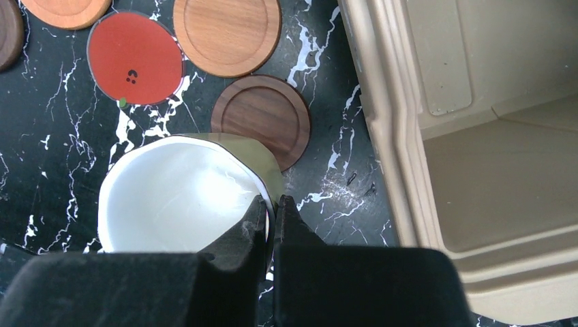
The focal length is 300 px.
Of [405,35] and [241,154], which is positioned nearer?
[405,35]

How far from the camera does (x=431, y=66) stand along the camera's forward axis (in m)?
0.240

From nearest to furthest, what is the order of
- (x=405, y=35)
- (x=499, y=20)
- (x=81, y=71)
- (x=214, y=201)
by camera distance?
(x=405, y=35) < (x=214, y=201) < (x=499, y=20) < (x=81, y=71)

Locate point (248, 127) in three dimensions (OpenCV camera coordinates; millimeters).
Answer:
(-36, -35, 262)

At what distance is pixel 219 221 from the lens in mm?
177

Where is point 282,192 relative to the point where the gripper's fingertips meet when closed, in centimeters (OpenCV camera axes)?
(0.4, -0.3, 2.0)

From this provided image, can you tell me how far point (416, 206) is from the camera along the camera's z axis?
98 millimetres

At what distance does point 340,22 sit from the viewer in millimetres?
240

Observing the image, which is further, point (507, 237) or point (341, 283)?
point (507, 237)

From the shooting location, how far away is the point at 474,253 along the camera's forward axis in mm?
109

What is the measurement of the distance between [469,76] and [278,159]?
0.174 meters

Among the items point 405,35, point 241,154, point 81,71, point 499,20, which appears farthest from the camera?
point 81,71

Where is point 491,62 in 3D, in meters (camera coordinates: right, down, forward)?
(0.162, -0.084, 0.235)

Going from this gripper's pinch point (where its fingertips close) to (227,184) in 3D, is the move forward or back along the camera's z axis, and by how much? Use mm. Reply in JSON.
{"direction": "forward", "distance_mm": 28}

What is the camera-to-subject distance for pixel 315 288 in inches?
1.23

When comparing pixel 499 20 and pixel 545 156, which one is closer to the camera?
pixel 545 156

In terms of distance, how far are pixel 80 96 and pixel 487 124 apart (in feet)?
1.172

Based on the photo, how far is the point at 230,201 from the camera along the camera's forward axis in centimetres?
17.9

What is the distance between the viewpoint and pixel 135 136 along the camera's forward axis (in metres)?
0.280

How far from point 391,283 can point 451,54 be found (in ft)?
0.850

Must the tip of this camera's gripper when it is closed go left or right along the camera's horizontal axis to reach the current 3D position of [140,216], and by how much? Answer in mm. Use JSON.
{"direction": "left", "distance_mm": 68}

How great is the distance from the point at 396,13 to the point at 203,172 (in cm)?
12.7

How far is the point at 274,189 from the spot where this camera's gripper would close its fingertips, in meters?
0.007

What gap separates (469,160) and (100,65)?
30.6 cm

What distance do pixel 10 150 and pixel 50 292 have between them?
1.205 feet

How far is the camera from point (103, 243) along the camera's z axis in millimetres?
138

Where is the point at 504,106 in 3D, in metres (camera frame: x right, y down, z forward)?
(0.176, -0.049, 0.241)
